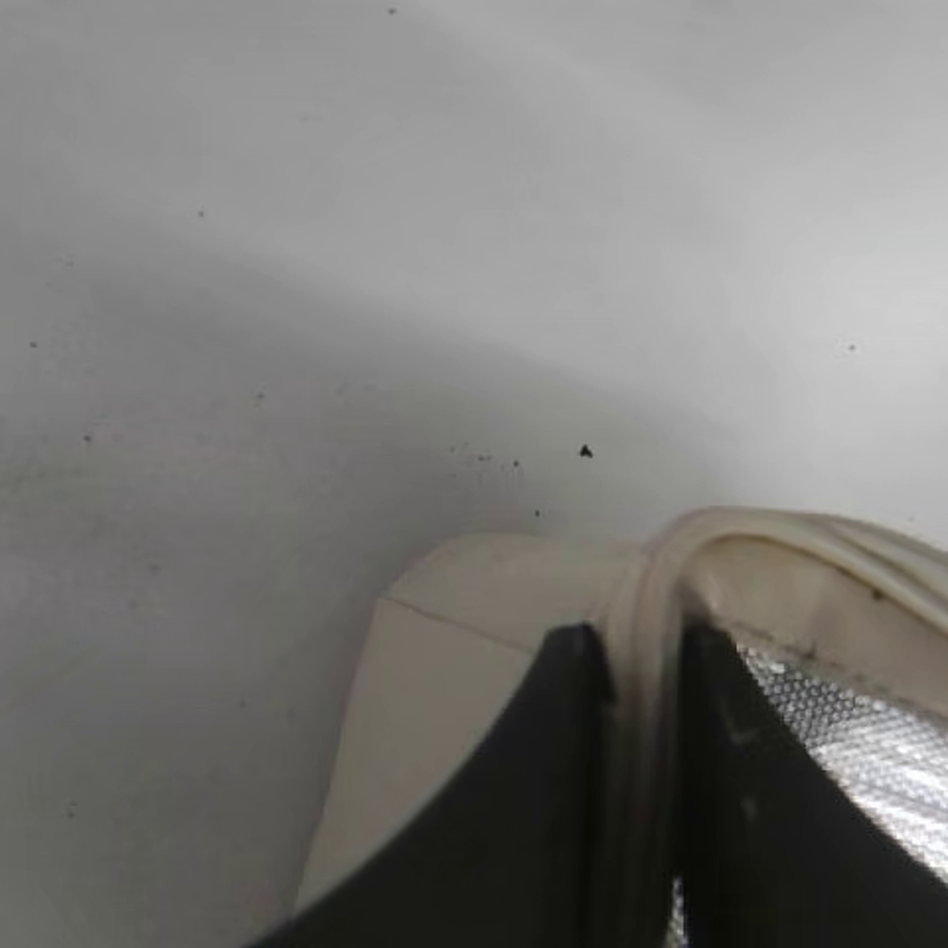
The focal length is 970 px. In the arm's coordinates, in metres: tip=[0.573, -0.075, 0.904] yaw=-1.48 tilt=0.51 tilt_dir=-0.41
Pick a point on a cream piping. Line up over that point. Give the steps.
Cream piping: pixel (650, 662)
Spot straight below the gripper: (636, 728)
Offset right in the image ~ -0.002 m
Offset up in the image ~ 0.010 m
Image right, in the arm's axes = (cos(yaw), sin(yaw)) = (cos(-1.48), sin(-1.48)) = (0.091, -0.996)
Image up, in the arm's axes = (-sin(yaw), cos(yaw)) = (0.996, 0.091)
Move = offset right * image right + offset up * image up = -0.002 * (0.091, -0.996) + 0.010 * (0.996, 0.091) = (0.010, 0.003) m
New position = tip + move = (0.573, -0.075) + (0.010, 0.003) = (0.583, -0.072) m
Distance to move = sqrt(0.010**2 + 0.003**2) = 0.010 m
Lined up to begin with (within 0.02 m)? 0.010 < 0.02, so yes
